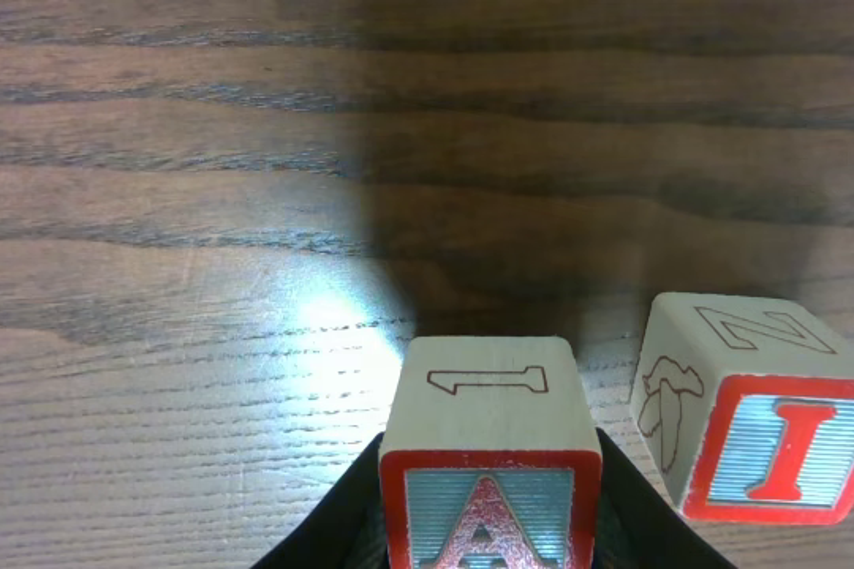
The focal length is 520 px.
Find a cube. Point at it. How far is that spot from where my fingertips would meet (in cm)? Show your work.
Where the fingertips would meet: at (481, 470), depth ≈ 9.5 cm
Cube: at (763, 402), depth ≈ 7.6 cm
Forward = object depth - fingertip depth = 7.6 - 9.5 = -1.9 cm
Right of the fingertips ≈ 4.2 cm
Down from the fingertips ≈ -1.7 cm
Total distance = √(forward² + right² + down²) = √((-1.9)² + 4.2² + (-1.7)²) = 4.9 cm
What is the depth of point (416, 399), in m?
0.08
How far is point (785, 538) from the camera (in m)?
0.13
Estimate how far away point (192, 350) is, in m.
0.11
